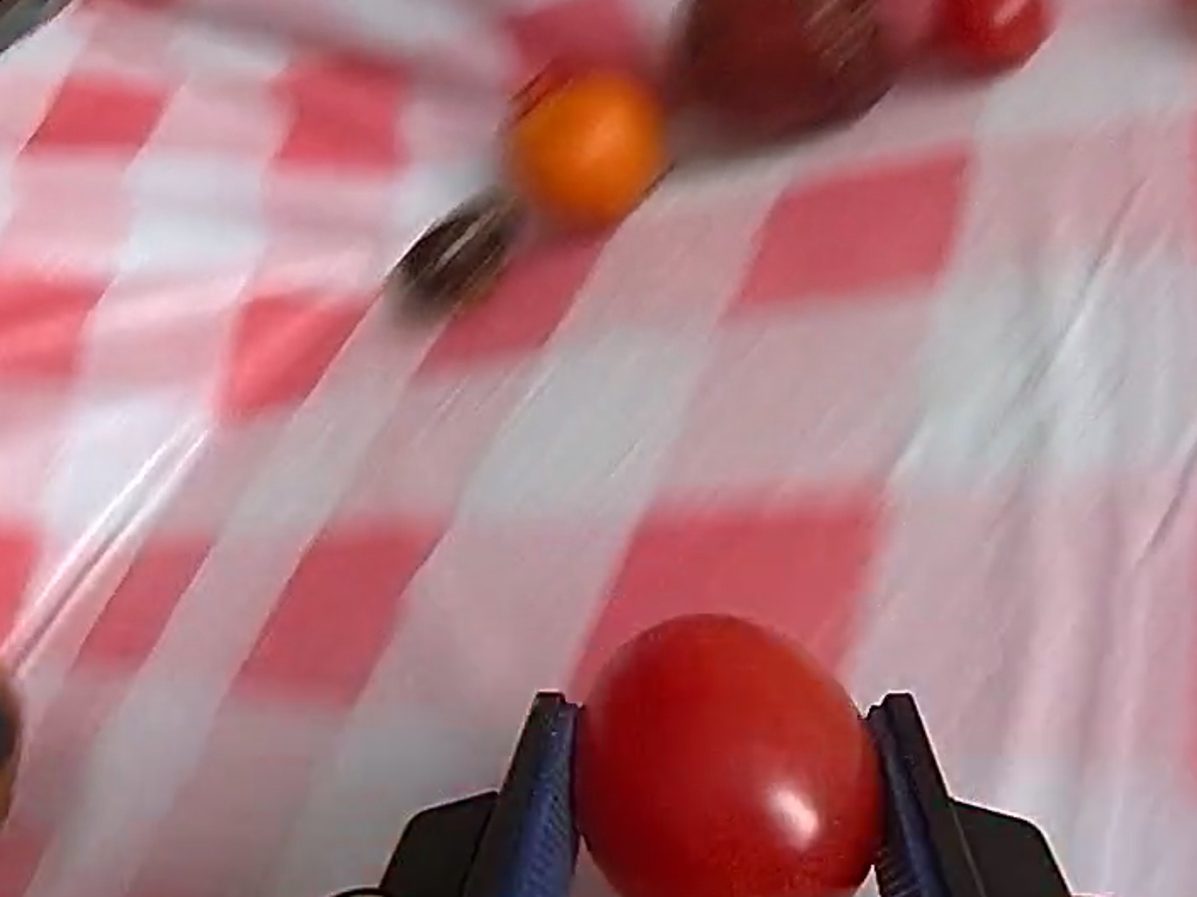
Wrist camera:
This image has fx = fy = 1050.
Give your best guess for how wide the orange near column 588, row 136 is. In inches, please. Format: JSON
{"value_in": 1.9}

Tell me how far it is between the small red tomato near column 992, row 21 and the orange near column 588, row 136. In inches, please. Format: JSON
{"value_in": 4.7}

